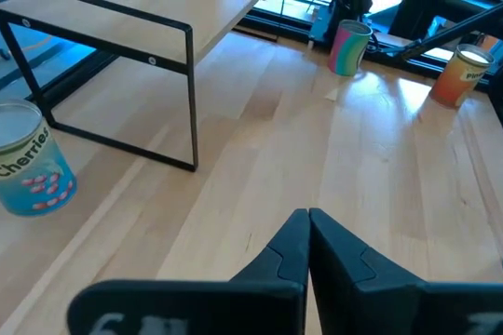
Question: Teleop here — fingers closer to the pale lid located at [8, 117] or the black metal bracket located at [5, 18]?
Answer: pale lid

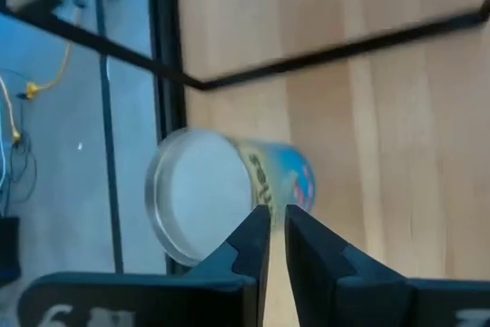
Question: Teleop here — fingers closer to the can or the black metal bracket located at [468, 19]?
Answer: can

